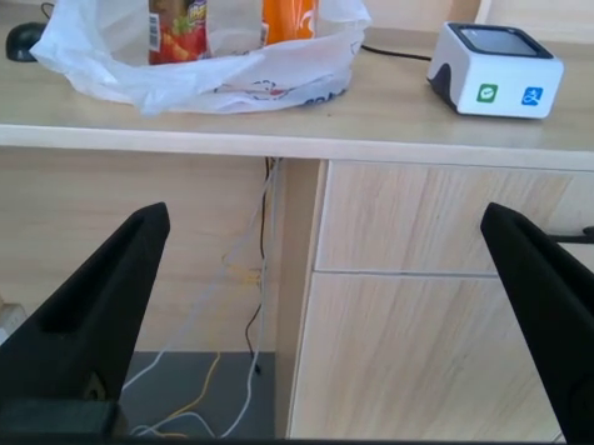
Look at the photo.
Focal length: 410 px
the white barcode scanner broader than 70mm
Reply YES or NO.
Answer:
YES
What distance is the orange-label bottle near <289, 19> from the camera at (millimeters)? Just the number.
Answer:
418
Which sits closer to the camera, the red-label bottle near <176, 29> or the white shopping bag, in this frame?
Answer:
white shopping bag
